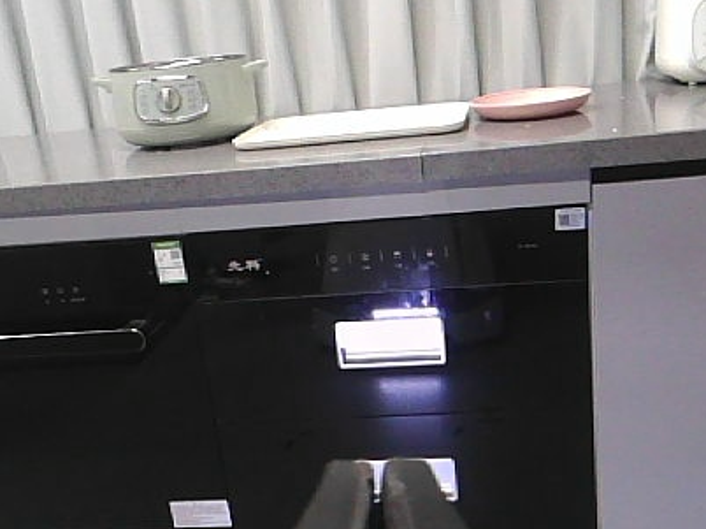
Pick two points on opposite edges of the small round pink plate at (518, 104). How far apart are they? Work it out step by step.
True size ~ 17.8 cm
Opposite edges: (473, 108), (587, 99)
Size in pixels = sqrt((587 - 473)**2 + (108 - 99)**2) = 114 px
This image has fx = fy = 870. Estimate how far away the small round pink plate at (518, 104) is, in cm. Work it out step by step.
Depth = focal length * true size / size in pixels = 870 * 17.8 / 114 = 135.8 cm
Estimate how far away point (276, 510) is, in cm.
143.9
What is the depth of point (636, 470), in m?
1.330
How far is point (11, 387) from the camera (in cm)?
140.6
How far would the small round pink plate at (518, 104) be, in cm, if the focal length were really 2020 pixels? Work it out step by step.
Depth = focal length * true size / size in pixels = 2020 * 17.8 / 114 = 315.4 cm
